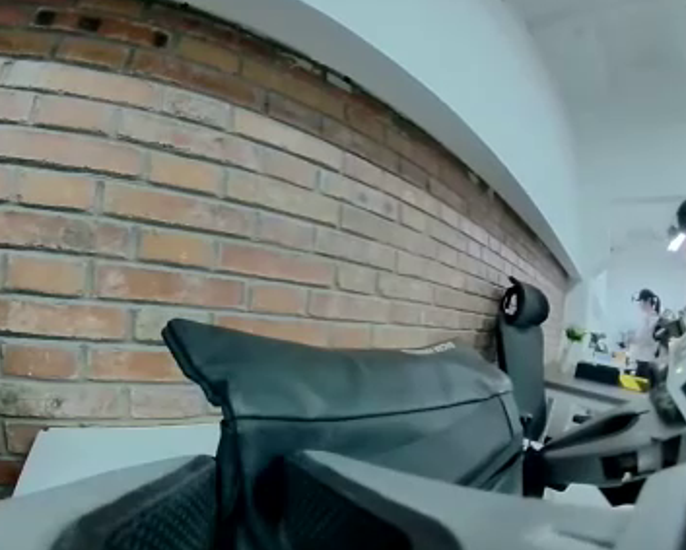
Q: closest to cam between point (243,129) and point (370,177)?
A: point (243,129)
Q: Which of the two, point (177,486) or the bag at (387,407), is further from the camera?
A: bag at (387,407)
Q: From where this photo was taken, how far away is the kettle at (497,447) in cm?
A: No kettle in this image.
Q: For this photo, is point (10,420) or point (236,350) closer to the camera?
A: point (236,350)
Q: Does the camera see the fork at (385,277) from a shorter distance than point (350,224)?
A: Can't see any fork.
